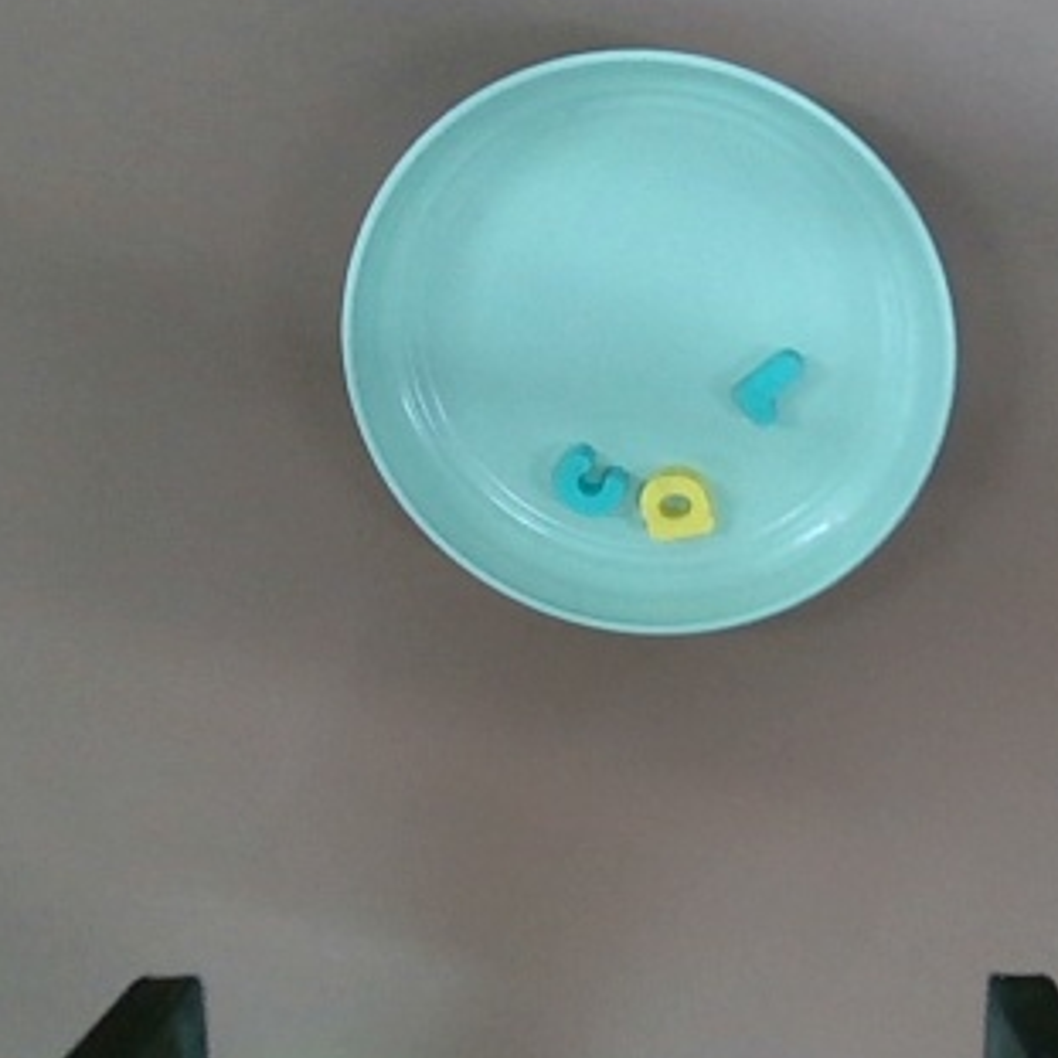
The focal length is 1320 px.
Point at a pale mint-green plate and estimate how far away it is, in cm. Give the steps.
Location: (610, 233)
Edges: (345, 341), (954, 341)
Apparent size = 954 - 345 = 609 px
Actual size ≈ 19.4 cm
Depth = focal length * actual size / apparent size = 1320 * 19.4 / 609 = 42.0 cm
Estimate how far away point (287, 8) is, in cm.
40.6
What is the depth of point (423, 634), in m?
0.50
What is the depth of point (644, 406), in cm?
45.1
